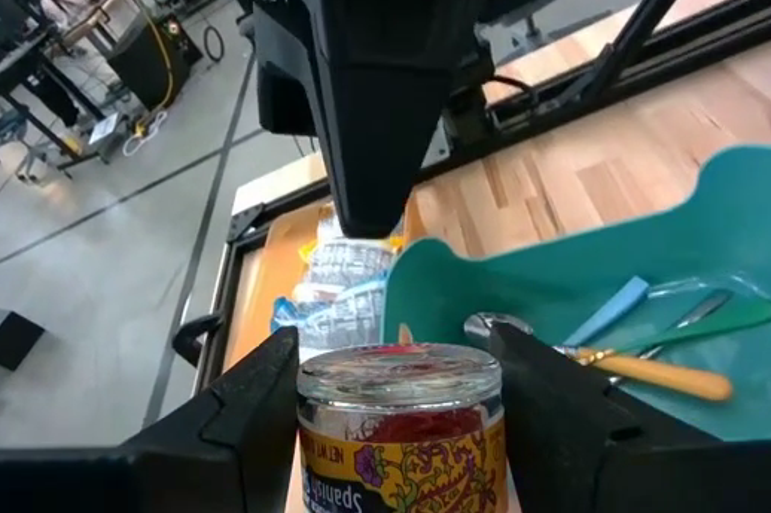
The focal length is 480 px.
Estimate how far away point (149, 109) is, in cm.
433.0
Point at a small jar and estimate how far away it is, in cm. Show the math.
Position in the image: (399, 400)
Opposite edges: (299, 434), (502, 434)
Apparent size = 502 - 299 = 203 px
Physical size ~ 3.6 cm
Distance from the camera = focal length * physical size / apparent size = 480 * 3.6 / 203 = 8.5 cm
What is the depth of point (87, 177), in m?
4.129
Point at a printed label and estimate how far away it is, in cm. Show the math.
Position in the image: (433, 481)
Opposite edges: (304, 480), (505, 471)
Apparent size = sqrt((505 - 304)**2 + (480 - 471)**2) = 201 px
Physical size ~ 3.5 cm
Distance from the camera = focal length * physical size / apparent size = 480 * 3.5 / 201 = 8.4 cm
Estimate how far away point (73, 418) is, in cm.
217.5
